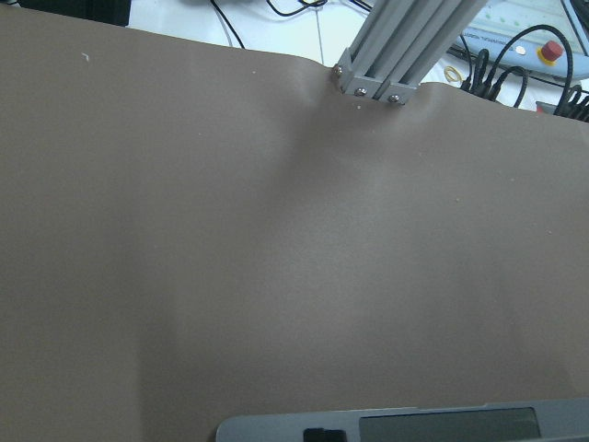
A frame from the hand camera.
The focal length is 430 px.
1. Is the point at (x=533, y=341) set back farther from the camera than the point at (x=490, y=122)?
Nope.
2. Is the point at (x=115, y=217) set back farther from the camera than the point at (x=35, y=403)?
Yep.
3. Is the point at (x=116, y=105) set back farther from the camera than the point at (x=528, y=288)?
Nope.
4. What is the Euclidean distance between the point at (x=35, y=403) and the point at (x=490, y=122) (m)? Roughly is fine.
They're about 0.42 m apart.
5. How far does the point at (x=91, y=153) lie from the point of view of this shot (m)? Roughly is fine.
It's about 0.28 m away.
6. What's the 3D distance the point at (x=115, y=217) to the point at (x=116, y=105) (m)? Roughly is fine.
My estimate is 0.08 m.
